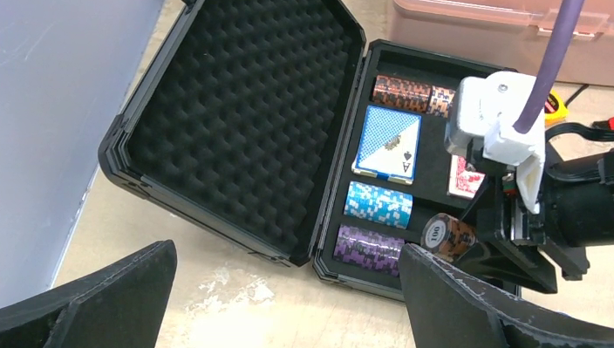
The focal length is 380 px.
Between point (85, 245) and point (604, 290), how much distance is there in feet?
1.990

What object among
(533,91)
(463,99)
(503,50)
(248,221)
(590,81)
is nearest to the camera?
(533,91)

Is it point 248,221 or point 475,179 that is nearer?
point 248,221

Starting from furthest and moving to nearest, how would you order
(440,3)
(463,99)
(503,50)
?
(503,50)
(440,3)
(463,99)

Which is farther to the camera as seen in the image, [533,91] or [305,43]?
[305,43]

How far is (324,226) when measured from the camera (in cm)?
39.6

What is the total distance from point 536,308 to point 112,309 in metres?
0.104

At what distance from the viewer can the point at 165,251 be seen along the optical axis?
0.441ft

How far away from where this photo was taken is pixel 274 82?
1.333 feet

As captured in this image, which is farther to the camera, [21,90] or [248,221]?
[21,90]

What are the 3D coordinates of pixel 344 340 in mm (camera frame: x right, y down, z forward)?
(39, 178, 394)

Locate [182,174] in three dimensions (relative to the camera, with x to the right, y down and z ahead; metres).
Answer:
(-0.103, 0.001, 0.311)

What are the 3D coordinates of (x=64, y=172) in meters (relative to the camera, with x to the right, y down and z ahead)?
(-0.295, -0.002, 0.454)

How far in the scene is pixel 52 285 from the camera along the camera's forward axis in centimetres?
41.4

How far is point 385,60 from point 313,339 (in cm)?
36.9

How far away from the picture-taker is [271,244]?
0.344 metres

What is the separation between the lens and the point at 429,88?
0.464m

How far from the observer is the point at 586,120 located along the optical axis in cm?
53.8

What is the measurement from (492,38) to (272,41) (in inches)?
11.44

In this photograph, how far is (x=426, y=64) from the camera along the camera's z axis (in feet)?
1.698

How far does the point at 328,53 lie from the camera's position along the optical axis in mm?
480

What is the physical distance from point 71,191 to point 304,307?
32.0cm

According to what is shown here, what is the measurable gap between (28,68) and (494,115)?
1.444ft
